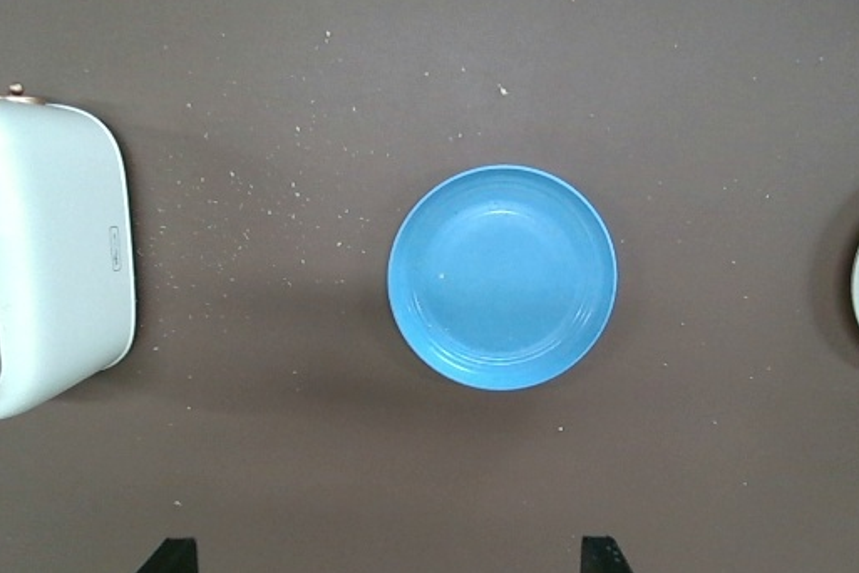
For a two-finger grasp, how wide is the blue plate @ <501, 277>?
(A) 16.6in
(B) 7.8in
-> (B)
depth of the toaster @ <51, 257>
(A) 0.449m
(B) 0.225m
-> (A)
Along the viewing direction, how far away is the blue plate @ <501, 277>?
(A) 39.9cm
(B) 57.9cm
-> (B)
